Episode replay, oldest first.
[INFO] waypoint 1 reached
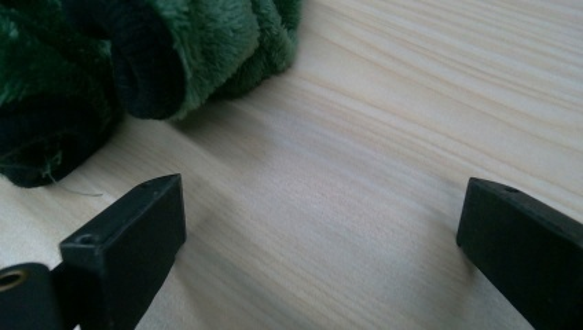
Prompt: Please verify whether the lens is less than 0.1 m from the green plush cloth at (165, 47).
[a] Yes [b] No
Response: a

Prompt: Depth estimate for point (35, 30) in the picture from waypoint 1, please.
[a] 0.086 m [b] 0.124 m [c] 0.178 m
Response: a

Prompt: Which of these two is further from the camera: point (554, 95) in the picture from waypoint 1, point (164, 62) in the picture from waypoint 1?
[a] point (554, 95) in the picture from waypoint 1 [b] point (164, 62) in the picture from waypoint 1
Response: a

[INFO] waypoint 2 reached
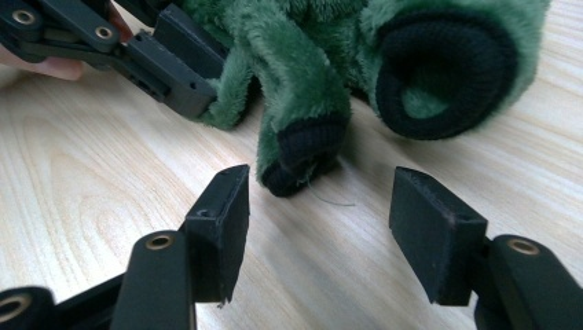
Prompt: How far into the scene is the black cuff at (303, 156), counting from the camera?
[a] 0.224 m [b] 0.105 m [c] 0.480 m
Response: b

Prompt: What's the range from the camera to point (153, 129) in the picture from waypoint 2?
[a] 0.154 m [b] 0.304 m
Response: a

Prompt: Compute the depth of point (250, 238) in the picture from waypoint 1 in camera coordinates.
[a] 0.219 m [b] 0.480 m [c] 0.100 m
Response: c

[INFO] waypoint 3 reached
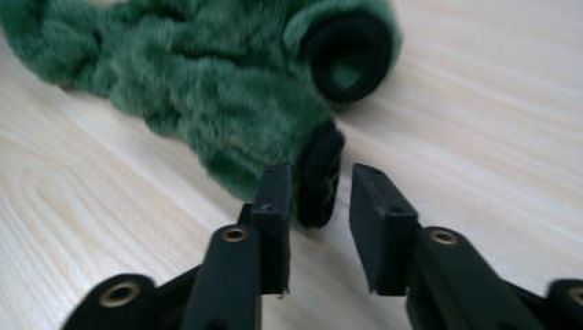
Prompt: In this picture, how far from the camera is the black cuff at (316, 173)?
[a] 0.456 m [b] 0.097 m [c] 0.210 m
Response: b

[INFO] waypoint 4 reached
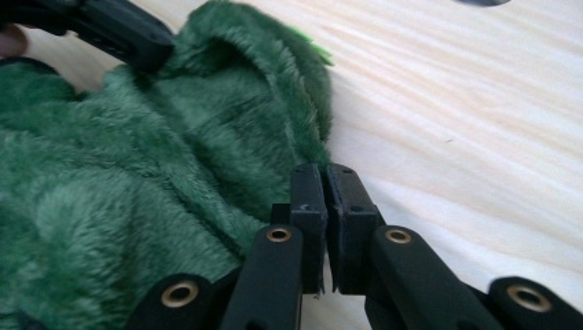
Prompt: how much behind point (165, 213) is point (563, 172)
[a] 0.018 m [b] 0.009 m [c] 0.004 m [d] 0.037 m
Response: d

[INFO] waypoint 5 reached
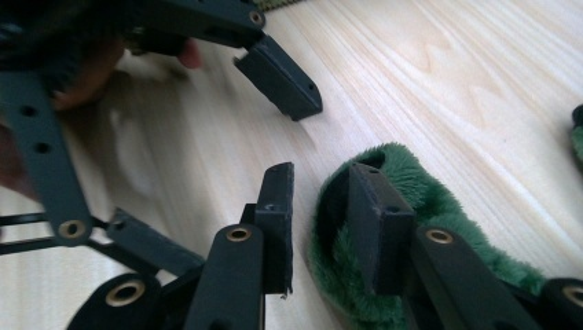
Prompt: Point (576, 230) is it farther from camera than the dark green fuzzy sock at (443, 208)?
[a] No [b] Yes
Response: b

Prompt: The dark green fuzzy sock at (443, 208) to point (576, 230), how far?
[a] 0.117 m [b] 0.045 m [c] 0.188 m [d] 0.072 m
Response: d

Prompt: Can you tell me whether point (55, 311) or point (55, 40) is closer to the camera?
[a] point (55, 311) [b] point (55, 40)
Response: b

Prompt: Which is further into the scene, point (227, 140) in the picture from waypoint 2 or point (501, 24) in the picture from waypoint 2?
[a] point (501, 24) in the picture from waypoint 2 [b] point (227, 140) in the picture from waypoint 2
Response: b

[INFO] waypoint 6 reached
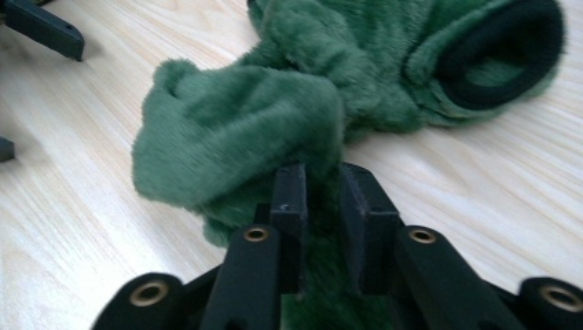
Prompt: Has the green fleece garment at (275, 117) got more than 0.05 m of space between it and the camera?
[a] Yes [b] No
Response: a

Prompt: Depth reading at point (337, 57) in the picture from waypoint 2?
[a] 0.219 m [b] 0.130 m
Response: b

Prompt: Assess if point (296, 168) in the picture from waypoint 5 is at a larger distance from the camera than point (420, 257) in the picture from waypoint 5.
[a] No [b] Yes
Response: b

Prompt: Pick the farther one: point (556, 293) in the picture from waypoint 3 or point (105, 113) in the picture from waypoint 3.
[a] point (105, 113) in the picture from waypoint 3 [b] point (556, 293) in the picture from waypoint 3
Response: a

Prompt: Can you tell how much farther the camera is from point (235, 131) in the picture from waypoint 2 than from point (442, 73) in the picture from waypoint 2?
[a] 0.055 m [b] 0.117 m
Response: a

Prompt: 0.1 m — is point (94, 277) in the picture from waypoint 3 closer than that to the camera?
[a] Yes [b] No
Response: b

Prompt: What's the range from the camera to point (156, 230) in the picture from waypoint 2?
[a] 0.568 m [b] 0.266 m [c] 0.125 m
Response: c

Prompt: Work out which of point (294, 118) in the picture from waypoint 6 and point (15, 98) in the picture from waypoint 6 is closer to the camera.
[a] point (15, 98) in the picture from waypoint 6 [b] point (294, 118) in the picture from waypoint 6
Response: b

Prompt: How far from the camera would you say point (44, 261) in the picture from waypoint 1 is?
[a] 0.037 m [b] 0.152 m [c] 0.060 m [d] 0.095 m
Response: d

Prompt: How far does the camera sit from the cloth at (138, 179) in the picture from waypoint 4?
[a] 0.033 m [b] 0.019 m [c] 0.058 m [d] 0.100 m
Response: d

